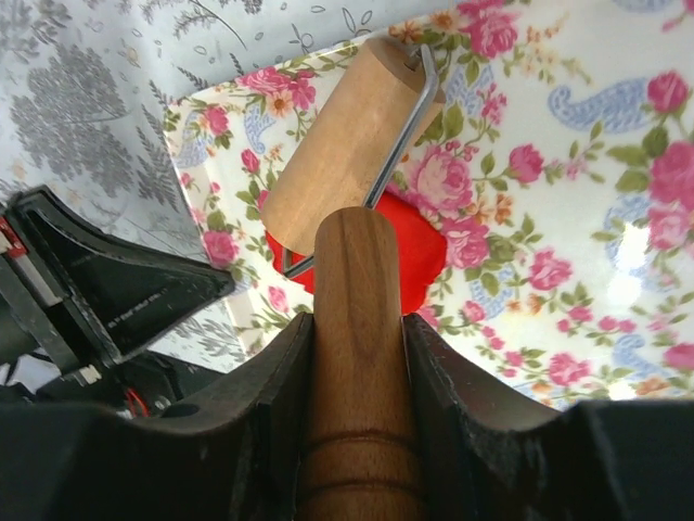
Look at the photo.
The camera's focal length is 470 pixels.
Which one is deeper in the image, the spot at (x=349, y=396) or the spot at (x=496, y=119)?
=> the spot at (x=496, y=119)
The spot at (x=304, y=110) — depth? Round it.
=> It's roughly 24 centimeters from the lens.
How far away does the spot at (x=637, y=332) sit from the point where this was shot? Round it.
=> The depth is 20 centimeters.
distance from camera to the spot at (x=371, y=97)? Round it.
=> Maybe 18 centimeters.
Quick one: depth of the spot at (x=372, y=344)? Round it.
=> Close to 12 centimeters.
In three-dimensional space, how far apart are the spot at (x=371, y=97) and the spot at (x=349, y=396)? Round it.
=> Best guess: 12 centimeters.
